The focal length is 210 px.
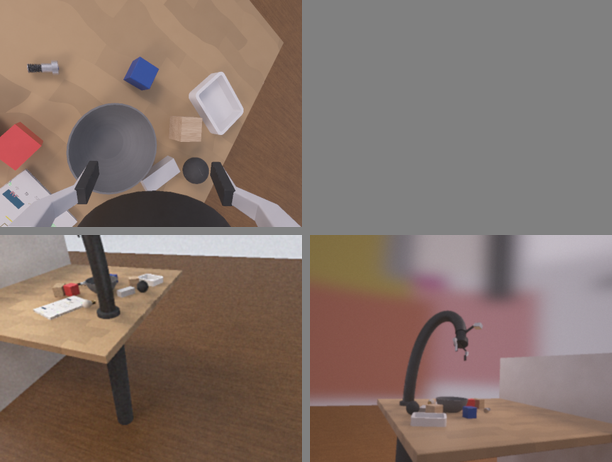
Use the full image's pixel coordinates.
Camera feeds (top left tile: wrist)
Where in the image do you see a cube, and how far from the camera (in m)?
(15, 146), 0.306 m

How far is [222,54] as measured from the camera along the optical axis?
1.690 feet

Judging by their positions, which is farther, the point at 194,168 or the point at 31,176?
the point at 194,168

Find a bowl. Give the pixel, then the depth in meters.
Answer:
[113, 146], 0.409 meters

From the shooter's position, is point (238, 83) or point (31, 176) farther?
point (238, 83)

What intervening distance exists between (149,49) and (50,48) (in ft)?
0.615

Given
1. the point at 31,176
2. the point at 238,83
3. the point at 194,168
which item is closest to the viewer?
the point at 31,176

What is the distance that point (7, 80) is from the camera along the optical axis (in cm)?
33.9

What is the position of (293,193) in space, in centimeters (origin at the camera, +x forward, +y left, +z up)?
(167.7, -113.3, -64.0)

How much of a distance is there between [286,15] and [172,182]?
171.5 cm

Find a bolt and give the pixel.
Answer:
(44, 67)

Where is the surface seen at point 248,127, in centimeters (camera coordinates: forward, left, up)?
(145.2, -67.2, -9.8)

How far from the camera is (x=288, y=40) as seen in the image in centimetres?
159.1

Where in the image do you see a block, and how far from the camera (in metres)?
(160, 174), 0.428 metres

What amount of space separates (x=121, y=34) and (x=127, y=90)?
0.110 m

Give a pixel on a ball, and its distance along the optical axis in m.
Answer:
(195,170), 0.433 m

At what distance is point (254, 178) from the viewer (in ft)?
4.903

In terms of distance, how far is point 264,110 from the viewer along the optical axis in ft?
4.953

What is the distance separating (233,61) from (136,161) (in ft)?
1.140

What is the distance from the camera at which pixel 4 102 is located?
338mm

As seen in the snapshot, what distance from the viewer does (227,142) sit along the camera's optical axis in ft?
1.744

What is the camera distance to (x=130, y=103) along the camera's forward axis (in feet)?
1.392
